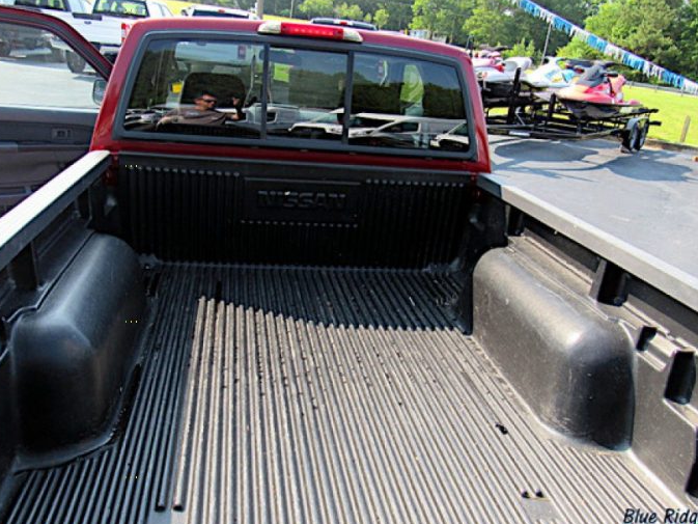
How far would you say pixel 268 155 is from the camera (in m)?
3.36

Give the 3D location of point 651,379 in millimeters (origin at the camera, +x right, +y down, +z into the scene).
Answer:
(1076, 417, 2148)

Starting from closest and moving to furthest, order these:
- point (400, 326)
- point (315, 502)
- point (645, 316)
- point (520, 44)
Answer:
point (315, 502)
point (645, 316)
point (400, 326)
point (520, 44)

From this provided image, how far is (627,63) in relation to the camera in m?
17.5

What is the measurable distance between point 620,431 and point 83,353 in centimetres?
199

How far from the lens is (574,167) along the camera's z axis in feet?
40.8

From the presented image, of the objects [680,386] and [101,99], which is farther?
[101,99]

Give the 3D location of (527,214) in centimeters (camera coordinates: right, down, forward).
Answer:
(90, -24, 305)

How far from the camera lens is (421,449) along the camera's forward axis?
7.25ft

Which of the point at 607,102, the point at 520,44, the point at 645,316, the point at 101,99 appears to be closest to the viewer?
the point at 645,316

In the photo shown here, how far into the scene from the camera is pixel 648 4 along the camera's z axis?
61.7 metres

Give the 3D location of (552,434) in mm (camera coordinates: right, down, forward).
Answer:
(802, 680, 2372)

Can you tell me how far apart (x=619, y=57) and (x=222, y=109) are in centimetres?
1750

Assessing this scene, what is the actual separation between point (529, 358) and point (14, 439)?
1998 millimetres

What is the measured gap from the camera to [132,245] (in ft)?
11.1

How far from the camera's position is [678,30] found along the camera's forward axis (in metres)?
58.7

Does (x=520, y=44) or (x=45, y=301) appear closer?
(x=45, y=301)

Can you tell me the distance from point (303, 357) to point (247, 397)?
41 centimetres

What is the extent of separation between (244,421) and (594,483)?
1.28m

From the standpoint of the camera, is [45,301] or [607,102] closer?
[45,301]

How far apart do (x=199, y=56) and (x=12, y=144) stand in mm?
1783

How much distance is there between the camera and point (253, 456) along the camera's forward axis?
2.11m

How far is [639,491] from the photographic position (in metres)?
2.05
